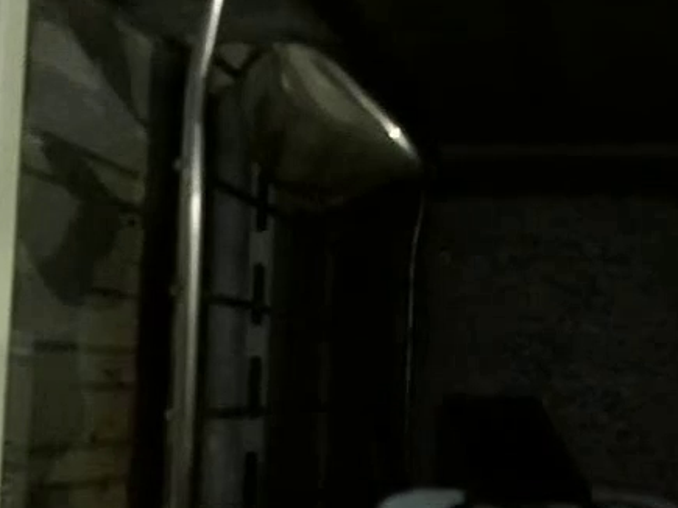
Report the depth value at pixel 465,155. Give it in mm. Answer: 370
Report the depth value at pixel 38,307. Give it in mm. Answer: 207
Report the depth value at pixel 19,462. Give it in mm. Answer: 201
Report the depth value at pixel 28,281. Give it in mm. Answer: 204
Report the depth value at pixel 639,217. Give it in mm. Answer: 357
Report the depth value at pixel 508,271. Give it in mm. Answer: 368
